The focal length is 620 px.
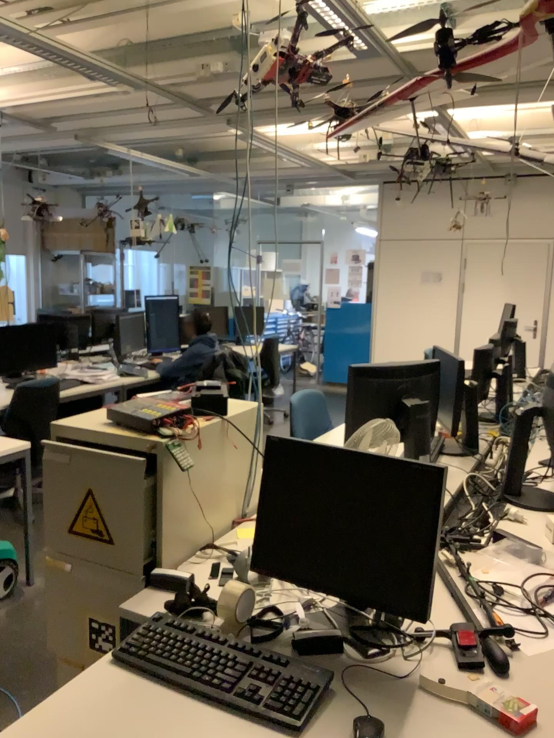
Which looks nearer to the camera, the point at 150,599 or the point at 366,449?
the point at 150,599

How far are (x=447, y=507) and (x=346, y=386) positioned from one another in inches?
24.1

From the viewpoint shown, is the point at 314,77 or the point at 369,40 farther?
the point at 314,77

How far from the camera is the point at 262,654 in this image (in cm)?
130

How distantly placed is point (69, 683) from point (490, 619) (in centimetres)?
99

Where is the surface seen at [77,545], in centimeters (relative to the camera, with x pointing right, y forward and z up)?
(-57, 179, -53)

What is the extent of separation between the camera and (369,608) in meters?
1.47

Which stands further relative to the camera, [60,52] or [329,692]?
[60,52]

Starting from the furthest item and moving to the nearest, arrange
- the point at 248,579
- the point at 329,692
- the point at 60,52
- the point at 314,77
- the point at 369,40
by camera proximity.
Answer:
the point at 60,52 > the point at 314,77 > the point at 248,579 > the point at 369,40 > the point at 329,692

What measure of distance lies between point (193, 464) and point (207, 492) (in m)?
0.16

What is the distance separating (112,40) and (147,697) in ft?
13.4

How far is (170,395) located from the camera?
1964 millimetres

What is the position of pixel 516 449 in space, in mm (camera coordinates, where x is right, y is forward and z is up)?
(967, 2486, -357)

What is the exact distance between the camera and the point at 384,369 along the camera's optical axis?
2578mm

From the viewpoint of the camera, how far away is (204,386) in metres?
2.05

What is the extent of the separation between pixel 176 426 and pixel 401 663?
877 mm

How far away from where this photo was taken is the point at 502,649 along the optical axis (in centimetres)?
139

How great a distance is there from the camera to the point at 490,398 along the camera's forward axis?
3.86 m

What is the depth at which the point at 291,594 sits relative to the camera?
1597 mm

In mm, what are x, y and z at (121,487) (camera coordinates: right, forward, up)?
(-432, 1729, -353)

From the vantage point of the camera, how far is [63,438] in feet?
6.08

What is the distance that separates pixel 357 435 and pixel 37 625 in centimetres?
175

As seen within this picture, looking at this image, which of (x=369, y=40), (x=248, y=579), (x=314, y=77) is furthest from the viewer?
(x=314, y=77)
